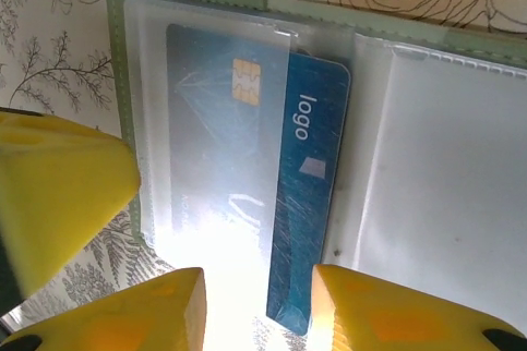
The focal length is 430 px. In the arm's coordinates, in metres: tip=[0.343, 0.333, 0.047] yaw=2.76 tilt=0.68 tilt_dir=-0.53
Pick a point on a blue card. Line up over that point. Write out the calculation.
Blue card: at (311, 191)
Where the gripper would land: (325, 225)
Offset right in the image ≈ -0.005 m
Offset up in the image ≈ 0.010 m
Image right, in the arm's axes = (cos(yaw), sin(yaw)) = (cos(2.76), sin(2.76)) = (-0.928, 0.372)
Image up, in the arm's axes = (-sin(yaw), cos(yaw)) = (-0.372, -0.928)
Move = offset right × image right + offset up × image up = -0.005 × (-0.928, 0.372) + 0.010 × (-0.372, -0.928) = (0.001, -0.011) m
Target = tip + move = (0.343, 0.333) + (0.001, -0.011) = (0.344, 0.322) m
Distance to move = √(0.001² + (-0.011)²) = 0.011 m
Lined up before moving (within 0.02 m)? 0.011 < 0.02, so yes
